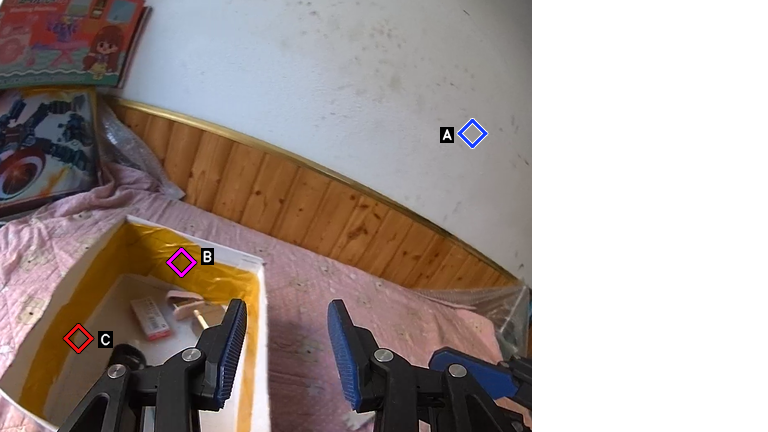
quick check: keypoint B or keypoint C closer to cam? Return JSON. {"answer": "keypoint C"}
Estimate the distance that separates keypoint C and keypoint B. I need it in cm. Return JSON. {"answer_cm": 19.6}
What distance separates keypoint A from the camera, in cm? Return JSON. {"answer_cm": 53.1}
